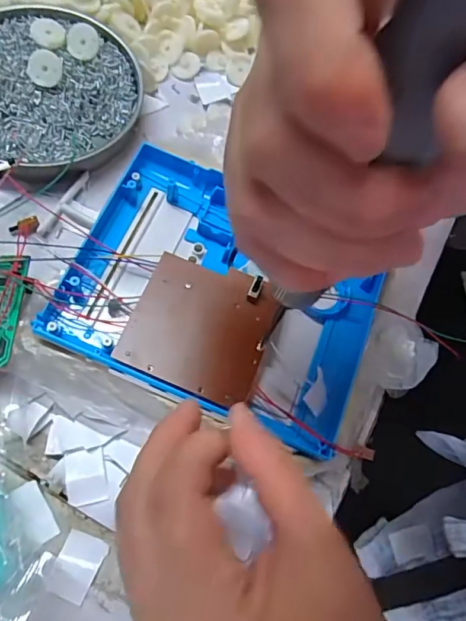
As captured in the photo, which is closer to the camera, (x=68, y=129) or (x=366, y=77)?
(x=366, y=77)

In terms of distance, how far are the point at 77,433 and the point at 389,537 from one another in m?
0.218

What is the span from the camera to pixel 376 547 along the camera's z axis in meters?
0.318

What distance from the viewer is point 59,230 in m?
0.301

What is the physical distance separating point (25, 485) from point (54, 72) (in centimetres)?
27.4

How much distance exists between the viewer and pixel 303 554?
16.0 centimetres

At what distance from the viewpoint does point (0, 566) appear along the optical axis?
214 millimetres

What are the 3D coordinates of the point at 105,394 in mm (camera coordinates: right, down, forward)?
(-67, 44, 245)

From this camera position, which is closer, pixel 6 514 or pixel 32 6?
pixel 6 514

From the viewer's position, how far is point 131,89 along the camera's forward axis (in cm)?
33.6

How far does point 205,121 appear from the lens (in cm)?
35.1

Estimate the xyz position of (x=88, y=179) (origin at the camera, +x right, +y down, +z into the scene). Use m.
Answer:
(-0.098, -0.088, 0.316)

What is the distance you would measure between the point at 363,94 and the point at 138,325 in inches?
7.16

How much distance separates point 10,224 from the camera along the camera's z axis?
0.295m

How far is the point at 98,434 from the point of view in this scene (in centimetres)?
25.6

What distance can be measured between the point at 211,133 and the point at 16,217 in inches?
5.70

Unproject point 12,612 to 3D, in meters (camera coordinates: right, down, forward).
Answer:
(-0.100, 0.136, 0.210)

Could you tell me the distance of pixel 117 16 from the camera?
13.66 inches

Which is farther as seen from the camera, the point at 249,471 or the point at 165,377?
the point at 165,377

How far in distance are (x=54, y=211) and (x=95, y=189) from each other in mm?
34

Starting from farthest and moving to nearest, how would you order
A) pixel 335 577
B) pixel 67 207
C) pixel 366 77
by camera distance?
pixel 67 207 > pixel 335 577 > pixel 366 77

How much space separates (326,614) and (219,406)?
0.107 metres

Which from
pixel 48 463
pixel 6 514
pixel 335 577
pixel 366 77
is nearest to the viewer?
pixel 366 77
